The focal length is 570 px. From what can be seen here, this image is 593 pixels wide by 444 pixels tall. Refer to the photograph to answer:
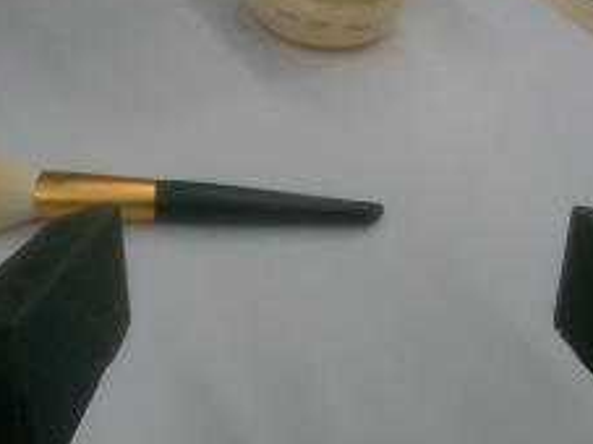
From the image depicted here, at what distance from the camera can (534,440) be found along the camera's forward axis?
20.3cm

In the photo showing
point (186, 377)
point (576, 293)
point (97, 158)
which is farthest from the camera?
point (97, 158)

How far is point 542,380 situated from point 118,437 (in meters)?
0.154

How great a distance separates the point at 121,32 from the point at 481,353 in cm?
25.2

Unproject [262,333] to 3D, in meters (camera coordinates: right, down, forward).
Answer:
(-0.013, 0.041, 0.213)

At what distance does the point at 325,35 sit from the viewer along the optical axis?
0.319 m

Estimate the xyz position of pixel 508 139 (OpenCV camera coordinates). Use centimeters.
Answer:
(11.5, -4.5, 30.9)

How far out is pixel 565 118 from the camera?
329 millimetres

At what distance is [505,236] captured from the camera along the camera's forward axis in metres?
0.263

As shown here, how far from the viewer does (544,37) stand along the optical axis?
385mm

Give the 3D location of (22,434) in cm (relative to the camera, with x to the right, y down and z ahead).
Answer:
(-3.1, 2.4, 6.4)

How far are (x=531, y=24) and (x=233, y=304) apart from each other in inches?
12.18

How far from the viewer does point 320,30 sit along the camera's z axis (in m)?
0.316

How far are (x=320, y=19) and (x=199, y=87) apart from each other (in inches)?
3.06

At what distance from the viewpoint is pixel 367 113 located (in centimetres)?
30.5

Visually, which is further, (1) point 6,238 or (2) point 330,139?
(2) point 330,139

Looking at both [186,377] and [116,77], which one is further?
[116,77]

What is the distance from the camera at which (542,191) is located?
28.5 cm

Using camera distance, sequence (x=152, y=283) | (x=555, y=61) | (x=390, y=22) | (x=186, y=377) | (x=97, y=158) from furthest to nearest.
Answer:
1. (x=555, y=61)
2. (x=390, y=22)
3. (x=97, y=158)
4. (x=152, y=283)
5. (x=186, y=377)

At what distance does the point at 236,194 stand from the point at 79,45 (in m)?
0.142

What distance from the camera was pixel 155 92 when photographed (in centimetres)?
28.9

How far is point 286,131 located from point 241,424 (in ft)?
0.482

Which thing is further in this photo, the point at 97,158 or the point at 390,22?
the point at 390,22
